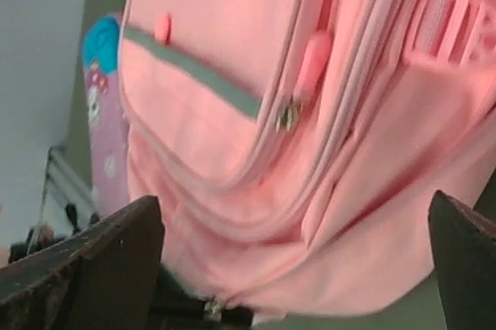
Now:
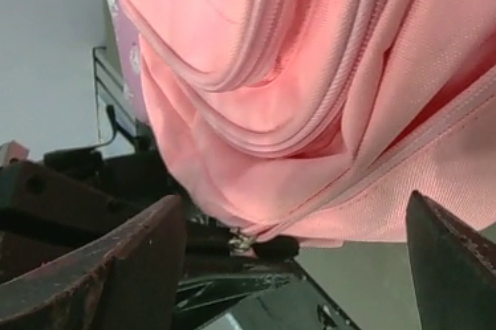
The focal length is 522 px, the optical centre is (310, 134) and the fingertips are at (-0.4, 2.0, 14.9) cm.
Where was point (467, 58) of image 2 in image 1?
[379, 193]
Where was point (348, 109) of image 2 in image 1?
[307, 214]
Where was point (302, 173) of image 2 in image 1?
[269, 255]
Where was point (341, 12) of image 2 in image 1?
[312, 157]
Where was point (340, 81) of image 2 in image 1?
[305, 197]
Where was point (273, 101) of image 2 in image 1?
[253, 205]
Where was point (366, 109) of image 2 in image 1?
[319, 216]
